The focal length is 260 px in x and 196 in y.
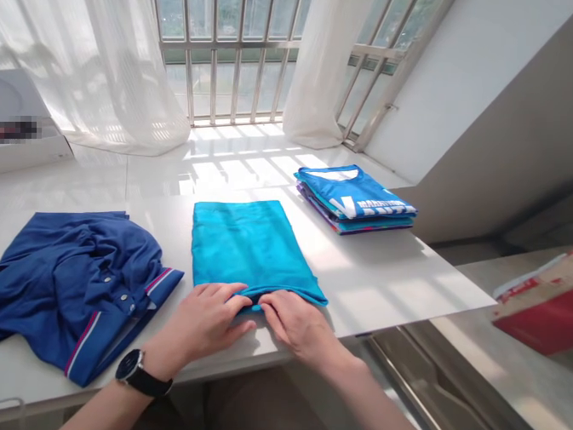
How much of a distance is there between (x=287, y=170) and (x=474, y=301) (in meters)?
0.62

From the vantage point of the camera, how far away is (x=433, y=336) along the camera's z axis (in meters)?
0.88

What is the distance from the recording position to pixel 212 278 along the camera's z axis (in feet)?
1.55

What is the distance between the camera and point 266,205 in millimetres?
651

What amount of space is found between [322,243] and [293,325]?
257 mm

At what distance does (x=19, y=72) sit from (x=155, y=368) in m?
1.20

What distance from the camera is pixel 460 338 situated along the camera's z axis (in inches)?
32.59

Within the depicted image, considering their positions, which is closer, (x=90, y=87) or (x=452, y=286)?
(x=452, y=286)

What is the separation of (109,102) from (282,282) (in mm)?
962

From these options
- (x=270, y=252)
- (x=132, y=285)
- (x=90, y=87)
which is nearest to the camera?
(x=132, y=285)

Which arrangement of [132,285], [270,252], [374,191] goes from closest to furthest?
1. [132,285]
2. [270,252]
3. [374,191]

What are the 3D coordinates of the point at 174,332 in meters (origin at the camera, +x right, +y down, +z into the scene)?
(-0.140, 0.195, 0.335)

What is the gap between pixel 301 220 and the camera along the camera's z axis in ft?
2.17

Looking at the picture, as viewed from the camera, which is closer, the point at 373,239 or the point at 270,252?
the point at 270,252

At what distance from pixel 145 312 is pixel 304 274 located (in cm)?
28.3

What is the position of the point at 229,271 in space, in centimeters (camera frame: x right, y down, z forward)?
(-10.4, 13.6, 49.2)

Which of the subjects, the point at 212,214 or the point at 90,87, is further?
the point at 90,87

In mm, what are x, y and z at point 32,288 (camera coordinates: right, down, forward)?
(-408, 167, 362)

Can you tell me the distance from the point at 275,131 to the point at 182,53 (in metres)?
0.57

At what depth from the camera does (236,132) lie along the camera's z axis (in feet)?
3.70

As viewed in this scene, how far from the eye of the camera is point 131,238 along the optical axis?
471mm

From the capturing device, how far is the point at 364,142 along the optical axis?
1101 mm

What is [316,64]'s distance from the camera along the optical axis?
3.136 feet
